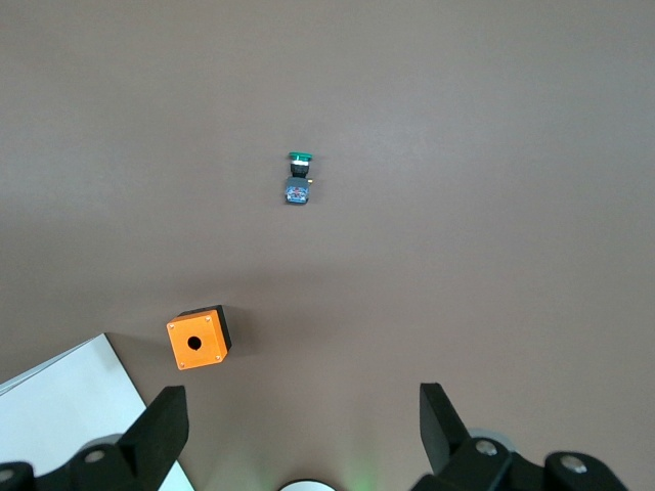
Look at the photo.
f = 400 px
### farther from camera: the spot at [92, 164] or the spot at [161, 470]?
the spot at [92, 164]

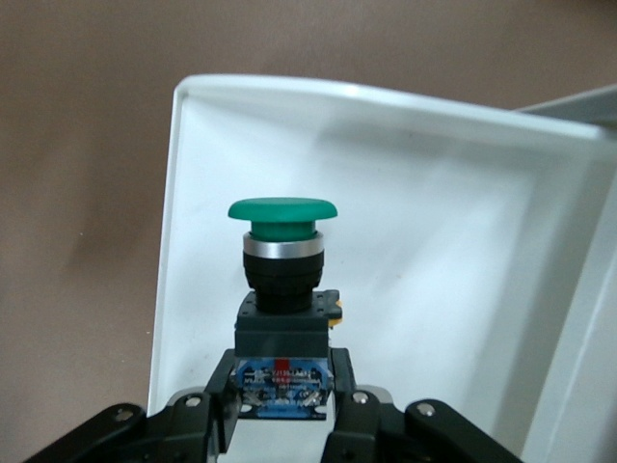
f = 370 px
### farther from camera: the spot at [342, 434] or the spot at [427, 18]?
the spot at [427, 18]

